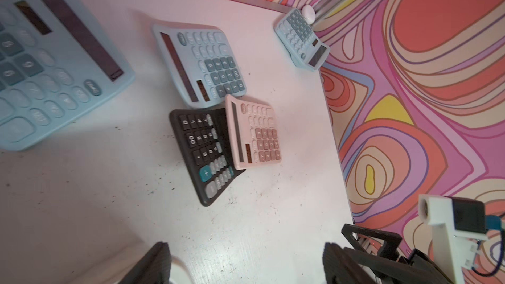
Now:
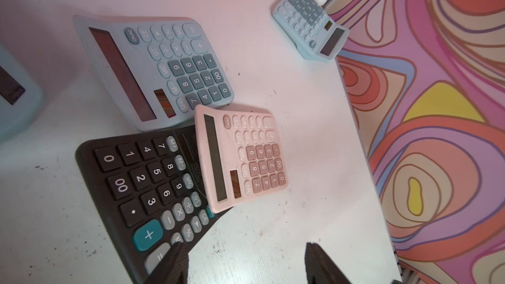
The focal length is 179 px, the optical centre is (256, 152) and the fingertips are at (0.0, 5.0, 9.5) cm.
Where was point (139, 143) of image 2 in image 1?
[195, 116]
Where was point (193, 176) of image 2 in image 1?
[222, 144]
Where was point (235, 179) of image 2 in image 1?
[248, 150]
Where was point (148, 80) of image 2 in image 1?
[193, 73]
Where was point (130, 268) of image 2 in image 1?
[199, 190]
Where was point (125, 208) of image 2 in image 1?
[195, 153]
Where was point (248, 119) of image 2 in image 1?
[256, 109]
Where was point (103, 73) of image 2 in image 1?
[170, 65]
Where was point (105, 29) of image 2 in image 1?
[166, 33]
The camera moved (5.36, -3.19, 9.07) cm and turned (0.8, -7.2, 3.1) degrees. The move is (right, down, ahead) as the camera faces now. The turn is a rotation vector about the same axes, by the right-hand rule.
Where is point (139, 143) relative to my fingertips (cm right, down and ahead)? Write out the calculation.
In image 1: (195, 116)
Lens distortion: small
With the camera's turn undone = (195, 116) rotated by (-0.8, 7.2, -3.1) degrees = (218, 122)
Parallax in x = 218 - 139 = 79 px
Pixels from centre = 218 - 256 = -38 px
Depth = (focal length · move right - pixels from centre · move ahead) / parallax = (179 · 5.36 - (-38) · 9.07) / 79 = (959.44 - (-344.66)) / 79 = 1304.1 / 79 = 16.5 cm
Right of the camera = (x - centre x) · depth / focal length = (139 - 256) · 16.5 / 179 = -10.8 cm
Down from the camera = (y - centre y) · depth / focal length = (143 - 152) · 16.5 / 179 = -0.8 cm
From the fingertips = (right, down, depth) - fingertips = (-10.8, -0.8, 16.5) - (0.0, 5.0, 9.5) = (-10.8, -5.8, 7.0) cm
Would closing now pinch that exact spot? no
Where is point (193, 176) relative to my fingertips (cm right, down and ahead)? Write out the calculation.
In image 1: (222, 144)
Lens distortion: small
With the camera's turn undone = (222, 144) rotated by (-0.8, 7.2, -3.1) degrees = (245, 148)
Parallax in x = 245 - 193 = 52 px
Pixels from centre = 245 - 256 = -11 px
Depth = (focal length · move right - pixels from centre · move ahead) / parallax = (179 · 5.36 - (-11) · 9.07) / 52 = (959.44 - (-99.77)) / 52 = 1059.21 / 52 = 20.4 cm
Right of the camera ≈ -7.1 cm
Down from the camera ≈ 2.5 cm
From the fingertips = (right, down, depth) - fingertips = (-7.1, 2.5, 20.4) - (0.0, 5.0, 9.5) = (-7.1, -2.5, 10.9) cm
Would closing now pinch that exact spot? no
